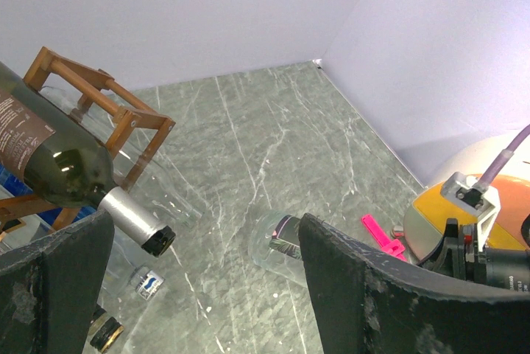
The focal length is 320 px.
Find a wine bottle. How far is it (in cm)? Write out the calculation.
Location: (48, 151)
Edge pixels: (16, 175), (65, 114)
Span in the image = sqrt((65 - 16)^2 + (175 - 114)^2) = 78 px
Real span: about 6.6 cm
Depth = focal length * real span / span in the image = 320 * 6.6 / 78 = 27.1 cm
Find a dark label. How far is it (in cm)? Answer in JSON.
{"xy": [1, 125], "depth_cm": 26.2}
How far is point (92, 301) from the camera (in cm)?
12.3
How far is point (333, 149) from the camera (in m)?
0.729
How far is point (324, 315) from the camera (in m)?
0.115
